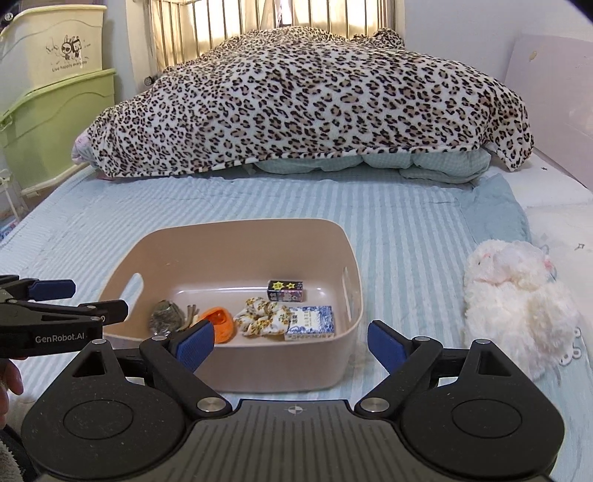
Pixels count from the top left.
What distance is there between the blue-and-white box seen at column 311, row 321 and the beige plastic bin seen at column 345, row 352 in mm?
=> 107 millimeters
How far is the white plush toy seen at column 515, row 296 away from the leopard-print blanket seen at column 307, row 99 in mm?
=> 580 millimeters
Nearer to camera: the surface at column 347, row 62, or the floral scrunchie seen at column 265, row 316?
=> The floral scrunchie seen at column 265, row 316
Camera distance of the beige plastic bin seen at column 345, row 352 in mm?
=> 241 millimeters
What is the direct line distance between the green foil packet seen at column 165, row 315 and the small black star box seen at column 286, row 290 in mm?
=> 177 millimeters
At what distance from the camera does the blue-and-white box seen at column 311, row 321 appear in mm?
=> 345 millimeters
Compute the depth of the small black star box seen at column 286, row 290 in camera coordinates. In mm, please.
=> 389 millimeters
how about the green foil packet seen at column 165, row 315, is it farther than 510 millimeters from the camera
=> No
